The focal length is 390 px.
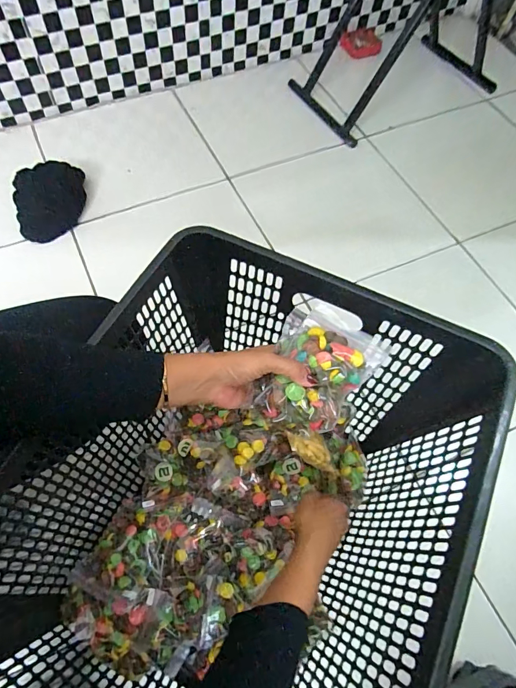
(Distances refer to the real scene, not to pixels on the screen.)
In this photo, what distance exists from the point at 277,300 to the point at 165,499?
1.159 ft

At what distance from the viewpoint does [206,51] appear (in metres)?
1.109

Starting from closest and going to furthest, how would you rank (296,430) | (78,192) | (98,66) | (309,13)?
(296,430)
(78,192)
(98,66)
(309,13)

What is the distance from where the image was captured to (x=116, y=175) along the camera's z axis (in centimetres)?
114.8

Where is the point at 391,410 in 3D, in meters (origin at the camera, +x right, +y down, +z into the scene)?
(0.191, 0.103, 0.579)

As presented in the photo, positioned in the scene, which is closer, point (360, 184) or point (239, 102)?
point (360, 184)

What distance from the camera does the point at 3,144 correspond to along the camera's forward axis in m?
1.012

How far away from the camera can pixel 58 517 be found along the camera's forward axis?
44.7 cm

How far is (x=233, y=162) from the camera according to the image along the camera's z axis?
127.3 cm

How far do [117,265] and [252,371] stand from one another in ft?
2.247

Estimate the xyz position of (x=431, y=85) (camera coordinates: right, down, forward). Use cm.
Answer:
(46.4, -69.6, 119.4)

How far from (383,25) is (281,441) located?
51.04 inches

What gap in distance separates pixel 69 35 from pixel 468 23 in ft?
3.771

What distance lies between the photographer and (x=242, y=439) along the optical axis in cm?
62.1

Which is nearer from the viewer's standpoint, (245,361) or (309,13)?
(245,361)

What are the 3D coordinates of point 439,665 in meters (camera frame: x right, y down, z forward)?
(0.143, 0.257, 0.297)

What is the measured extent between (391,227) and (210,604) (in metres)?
0.847

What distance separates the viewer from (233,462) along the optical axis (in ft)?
2.003

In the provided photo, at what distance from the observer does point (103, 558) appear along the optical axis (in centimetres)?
49.5

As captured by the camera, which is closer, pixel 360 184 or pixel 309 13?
pixel 360 184

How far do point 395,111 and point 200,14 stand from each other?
0.547m

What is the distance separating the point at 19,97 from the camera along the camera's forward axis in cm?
97.9

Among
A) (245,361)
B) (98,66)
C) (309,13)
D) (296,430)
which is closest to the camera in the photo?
(245,361)
